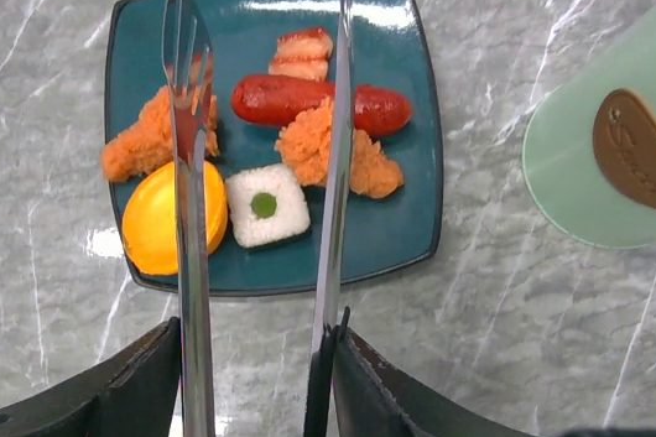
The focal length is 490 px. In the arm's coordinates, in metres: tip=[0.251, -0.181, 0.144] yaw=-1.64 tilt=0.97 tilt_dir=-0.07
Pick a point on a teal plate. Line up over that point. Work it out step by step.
Teal plate: pixel (391, 235)
Spot straight below the gripper: (268, 327)
Error right in the image ~ 0.067 m
Error up in the image ~ 0.051 m
Image right, in the arm's axes = (cos(yaw), sin(yaw)) = (cos(-1.64), sin(-1.64)) = (-0.069, -0.998)
Image up, in the arm's axes = (-sin(yaw), cos(yaw)) = (0.998, -0.069)
Move = error right * image right + error up * image up = 0.067 * (-0.069, -0.998) + 0.051 * (0.998, -0.069) = (0.046, -0.070) m
Target = tip + move = (0.251, -0.181) + (0.046, -0.070) = (0.297, -0.251) m
Distance to move = sqrt(0.046**2 + (-0.070)**2) = 0.084 m
Already lined up (within 0.02 m)? 0.084 >= 0.02, so no
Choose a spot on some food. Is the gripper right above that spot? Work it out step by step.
Food: pixel (267, 204)
Spot straight below the gripper: (268, 327)
Error right in the image ~ -0.001 m
Error up in the image ~ 0.065 m
Image right, in the arm's axes = (cos(yaw), sin(yaw)) = (cos(-1.64), sin(-1.64)) = (-0.069, -0.998)
Image up, in the arm's axes = (-sin(yaw), cos(yaw)) = (0.998, -0.069)
Move = error right * image right + error up * image up = -0.001 * (-0.069, -0.998) + 0.065 * (0.998, -0.069) = (0.065, -0.003) m
Target = tip + move = (0.251, -0.181) + (0.065, -0.003) = (0.316, -0.184) m
Distance to move = sqrt(0.065**2 + (-0.003)**2) = 0.065 m
Lined up (within 0.02 m)? 0.065 >= 0.02, so no
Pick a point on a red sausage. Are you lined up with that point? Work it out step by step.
Red sausage: pixel (265, 99)
Spot straight below the gripper: (268, 327)
Error right in the image ~ -0.001 m
Error up in the image ~ 0.117 m
Image right, in the arm's axes = (cos(yaw), sin(yaw)) = (cos(-1.64), sin(-1.64)) = (-0.069, -0.998)
Image up, in the arm's axes = (-sin(yaw), cos(yaw)) = (0.998, -0.069)
Move = error right * image right + error up * image up = -0.001 * (-0.069, -0.998) + 0.117 * (0.998, -0.069) = (0.117, -0.007) m
Target = tip + move = (0.251, -0.181) + (0.117, -0.007) = (0.368, -0.188) m
Distance to move = sqrt(0.117**2 + (-0.007)**2) = 0.117 m
Lined up (within 0.02 m)? 0.117 >= 0.02, so no
